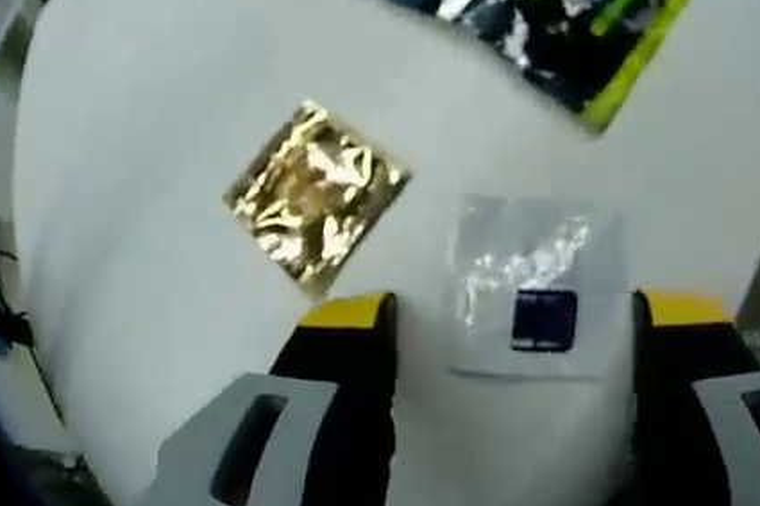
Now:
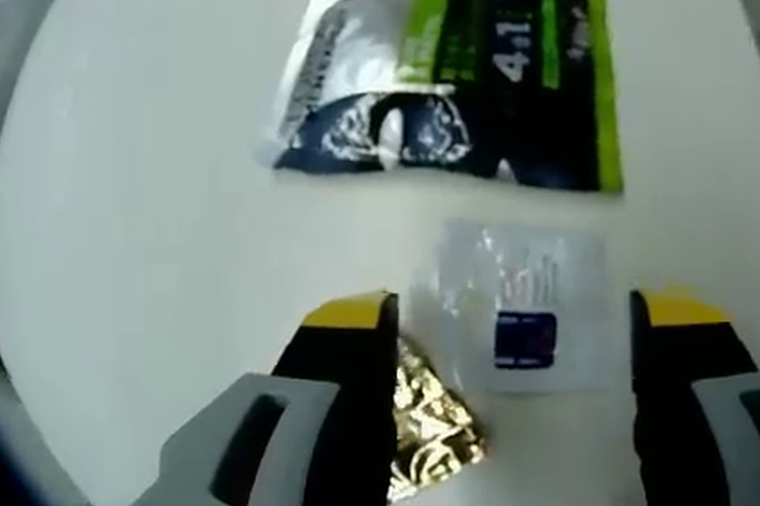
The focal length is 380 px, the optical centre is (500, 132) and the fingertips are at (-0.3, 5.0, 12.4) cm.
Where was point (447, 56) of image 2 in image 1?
out of view
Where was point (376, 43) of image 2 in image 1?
out of view
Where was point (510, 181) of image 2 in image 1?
[520, 72]
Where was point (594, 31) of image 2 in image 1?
[659, 20]
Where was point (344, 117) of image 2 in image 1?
out of view
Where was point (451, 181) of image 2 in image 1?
[479, 49]
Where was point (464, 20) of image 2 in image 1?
out of view
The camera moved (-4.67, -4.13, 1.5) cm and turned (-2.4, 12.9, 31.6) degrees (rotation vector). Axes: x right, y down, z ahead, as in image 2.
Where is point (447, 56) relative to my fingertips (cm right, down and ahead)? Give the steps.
Match in image 1: out of view, so can't triangulate
Depth ~ 16.4 cm
Right of the camera = (x - centre x) * depth / focal length = (447 - 500) * 16.4 / 380 = -2.3 cm
Down from the camera = (y - centre y) * depth / focal length = (56 - 132) * 16.4 / 380 = -3.3 cm
Offset = (right, down, depth) - fingertips = (-2.3, -3.3, 16.4) - (-0.3, 5.0, 12.4) = (-2.0, -8.3, 4.0) cm
Between the fingers? no
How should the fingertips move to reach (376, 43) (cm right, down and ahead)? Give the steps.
Match in image 1: out of view, so can't triangulate
Depth ~ 16.9 cm
Right of the camera ~ -5.9 cm
Down from the camera ~ -4.2 cm
Offset = (right, down, depth) - fingertips = (-5.9, -4.2, 16.9) - (-0.3, 5.0, 12.4) = (-5.6, -9.2, 4.5) cm
Between the fingers? no
